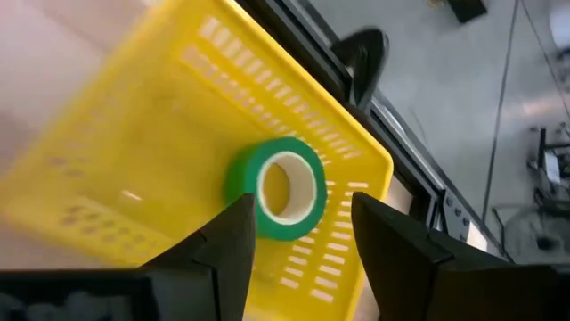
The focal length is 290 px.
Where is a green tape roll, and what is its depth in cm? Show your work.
Pixel: (286, 152)
Opposite edges: (245, 149), (316, 224)
Apparent size = √((316 − 245)² + (224 − 149)²) = 103 px
Real size ≈ 6.5 cm
Depth = focal length × real size ÷ apparent size = 290 × 6.5 ÷ 103 = 18.3 cm
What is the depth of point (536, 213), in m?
2.776
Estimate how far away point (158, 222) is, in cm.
15.0
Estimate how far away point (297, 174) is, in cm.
19.5
